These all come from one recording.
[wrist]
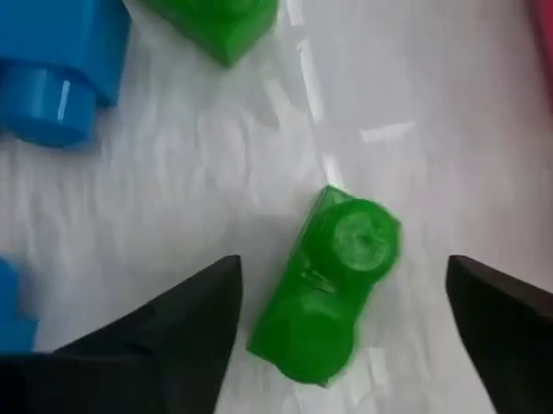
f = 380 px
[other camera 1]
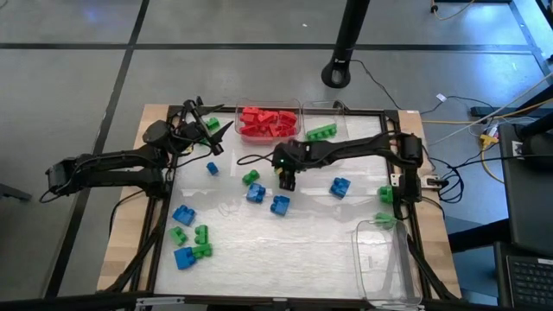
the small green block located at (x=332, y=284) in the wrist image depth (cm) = 12.1
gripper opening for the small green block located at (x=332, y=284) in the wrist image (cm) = 2.9
